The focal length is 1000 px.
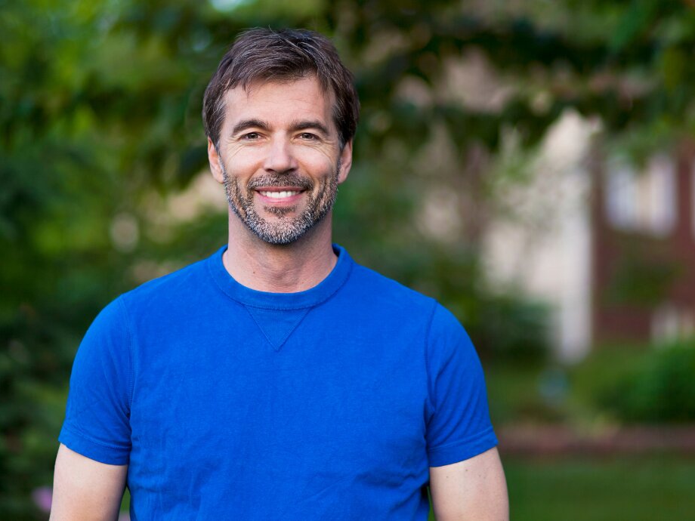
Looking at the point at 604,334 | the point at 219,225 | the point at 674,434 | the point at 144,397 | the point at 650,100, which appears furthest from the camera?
the point at 604,334

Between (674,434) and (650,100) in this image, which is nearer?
(650,100)

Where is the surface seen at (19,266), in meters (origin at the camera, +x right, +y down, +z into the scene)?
(-1.73, 0.03, 5.28)

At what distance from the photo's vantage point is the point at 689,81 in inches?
153

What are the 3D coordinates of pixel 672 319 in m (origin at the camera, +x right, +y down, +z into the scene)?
(6.42, 1.16, 19.84)

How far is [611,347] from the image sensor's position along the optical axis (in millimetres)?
17882

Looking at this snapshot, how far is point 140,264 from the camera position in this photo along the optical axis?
733 cm

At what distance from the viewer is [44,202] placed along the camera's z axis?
5052 mm

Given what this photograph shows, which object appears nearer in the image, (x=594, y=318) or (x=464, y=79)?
(x=464, y=79)

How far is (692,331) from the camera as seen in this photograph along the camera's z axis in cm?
1746

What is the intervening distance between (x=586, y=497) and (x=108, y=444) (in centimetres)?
725

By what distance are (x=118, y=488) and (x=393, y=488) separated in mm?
665

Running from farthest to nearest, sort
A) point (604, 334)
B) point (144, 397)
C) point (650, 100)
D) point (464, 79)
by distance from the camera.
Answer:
point (604, 334) → point (464, 79) → point (650, 100) → point (144, 397)

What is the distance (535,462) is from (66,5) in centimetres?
685

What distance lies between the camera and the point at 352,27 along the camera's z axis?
4.57 m

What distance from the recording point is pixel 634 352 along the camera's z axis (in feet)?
53.2

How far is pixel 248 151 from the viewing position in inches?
97.3

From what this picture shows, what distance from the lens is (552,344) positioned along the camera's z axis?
21.9 m

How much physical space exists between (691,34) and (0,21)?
3.47 metres

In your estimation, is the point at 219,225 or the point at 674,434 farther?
the point at 674,434

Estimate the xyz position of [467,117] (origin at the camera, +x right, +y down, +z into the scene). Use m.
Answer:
(0.53, -0.64, 4.46)

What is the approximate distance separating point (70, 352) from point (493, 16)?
16.9 ft

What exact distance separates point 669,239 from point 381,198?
30.8 feet
